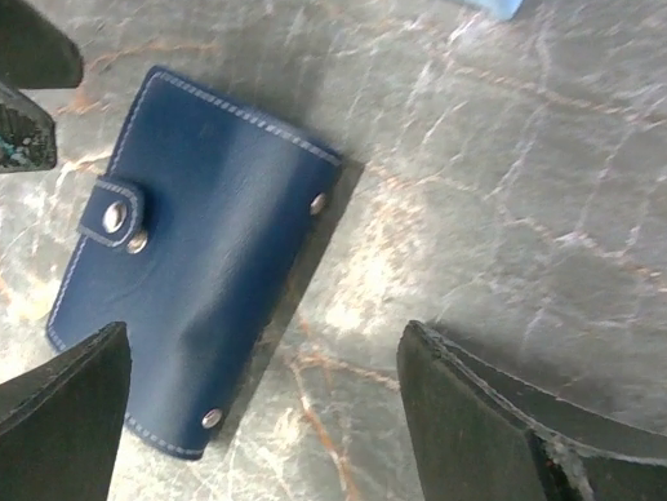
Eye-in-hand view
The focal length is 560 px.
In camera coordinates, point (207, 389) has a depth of 7 in.
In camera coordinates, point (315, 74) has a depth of 7 in.
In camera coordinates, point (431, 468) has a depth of 5 in.
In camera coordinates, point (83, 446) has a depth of 4 in.
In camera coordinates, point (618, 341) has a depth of 5 in.
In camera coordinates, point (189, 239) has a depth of 7 in.
